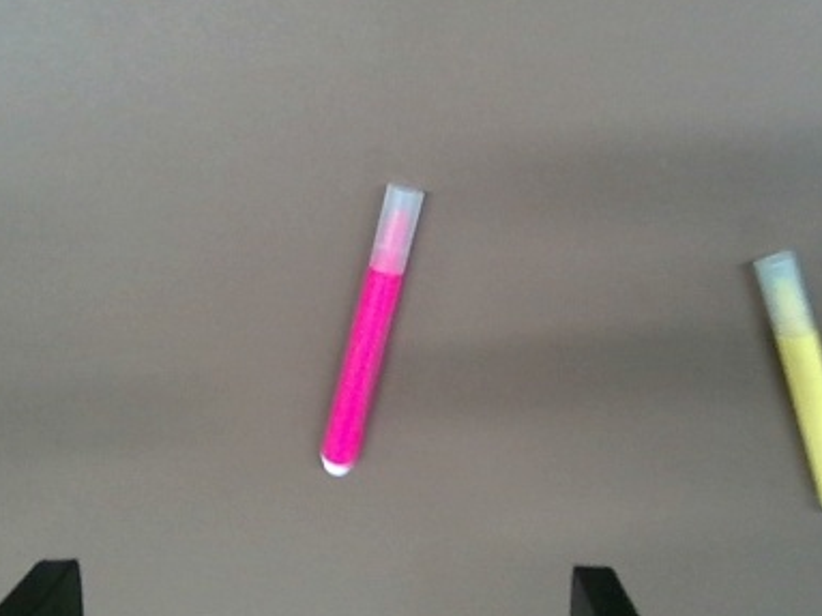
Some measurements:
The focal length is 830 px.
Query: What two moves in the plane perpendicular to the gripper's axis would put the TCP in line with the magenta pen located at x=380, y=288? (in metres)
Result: 0.009 m to the right / 0.035 m up
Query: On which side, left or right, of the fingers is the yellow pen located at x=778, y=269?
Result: right
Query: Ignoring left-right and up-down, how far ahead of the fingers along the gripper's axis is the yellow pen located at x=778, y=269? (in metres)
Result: around 0.189 m
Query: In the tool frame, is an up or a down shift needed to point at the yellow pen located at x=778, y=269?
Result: up
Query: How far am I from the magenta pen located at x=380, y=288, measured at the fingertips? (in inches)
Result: around 7.7 in
